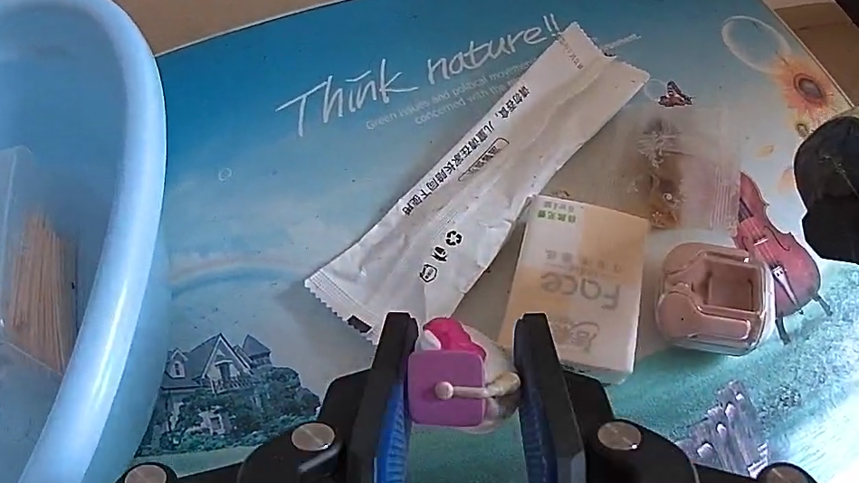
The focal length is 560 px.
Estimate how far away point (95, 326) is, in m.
0.10
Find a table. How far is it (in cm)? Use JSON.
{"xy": [650, 10], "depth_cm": 30.7}
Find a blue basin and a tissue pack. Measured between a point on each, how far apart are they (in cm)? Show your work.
Blue basin: at (143, 137), depth ≈ 13.0 cm
Tissue pack: at (577, 290), depth ≈ 18.9 cm
Offset in the image plane ≈ 13.4 cm
Depth offset = 18.9 - 13.0 = 5.9 cm
Total distance = √(offset in the image plane² + depth offset²) = √(13.4² + 5.9²) = 14.6 cm
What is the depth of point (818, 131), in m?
0.14
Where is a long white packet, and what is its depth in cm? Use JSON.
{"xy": [478, 191], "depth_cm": 21.7}
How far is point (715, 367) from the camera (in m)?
0.20
